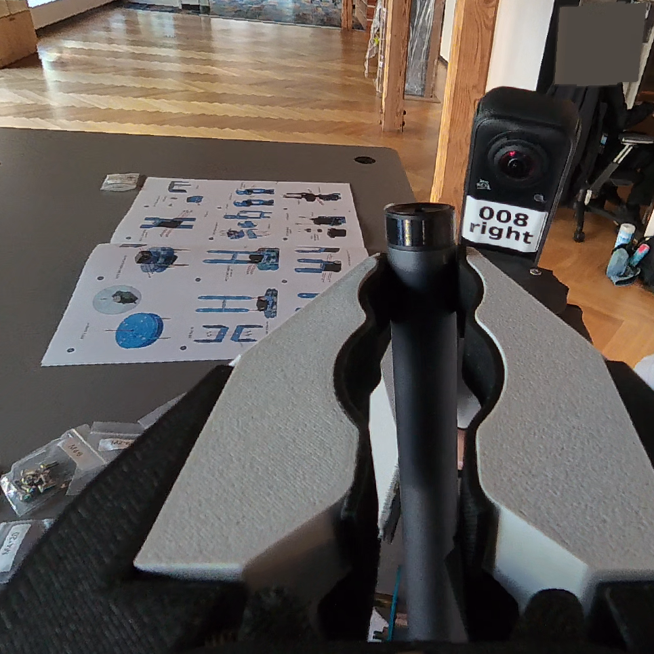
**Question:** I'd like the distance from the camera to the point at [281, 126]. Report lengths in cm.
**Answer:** Around 471.3 cm.

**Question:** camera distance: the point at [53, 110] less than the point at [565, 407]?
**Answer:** no

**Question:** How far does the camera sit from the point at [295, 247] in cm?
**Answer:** 66.8 cm or so.

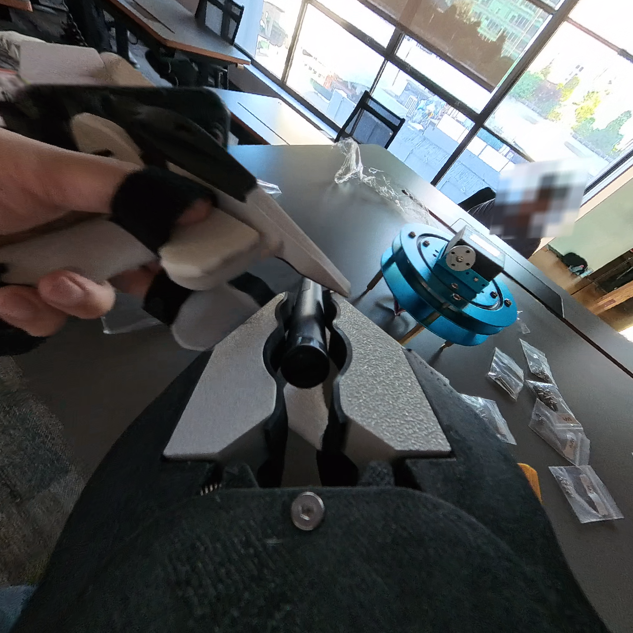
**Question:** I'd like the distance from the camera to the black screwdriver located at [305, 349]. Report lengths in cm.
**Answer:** Around 9.4 cm.

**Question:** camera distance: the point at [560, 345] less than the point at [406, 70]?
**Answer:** yes

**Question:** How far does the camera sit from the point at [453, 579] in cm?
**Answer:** 4.2 cm or so.

